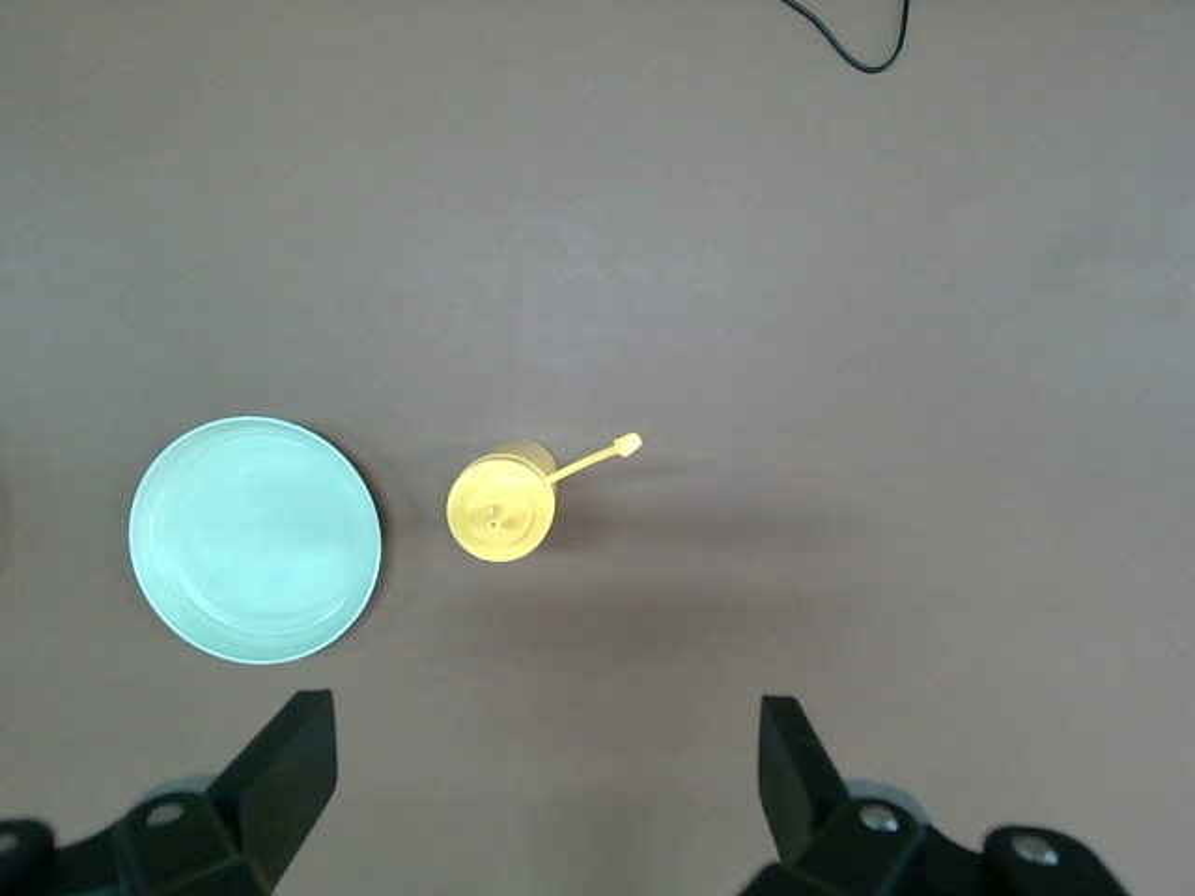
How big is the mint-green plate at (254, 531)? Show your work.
Real span ≈ 19.7 cm
Edge pixels: (129, 540), (379, 540)
Span in pixels = 379 - 129 = 250 px
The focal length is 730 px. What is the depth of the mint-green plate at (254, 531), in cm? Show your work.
Distance = focal length * real span / span in pixels = 730 * 19.7 / 250 = 57.5 cm
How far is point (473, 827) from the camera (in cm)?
61.7
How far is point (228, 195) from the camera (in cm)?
56.6
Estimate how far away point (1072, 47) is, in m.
0.560
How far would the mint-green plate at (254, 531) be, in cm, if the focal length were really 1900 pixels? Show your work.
Distance = focal length * real span / span in pixels = 1900 * 19.7 / 250 = 149.7 cm
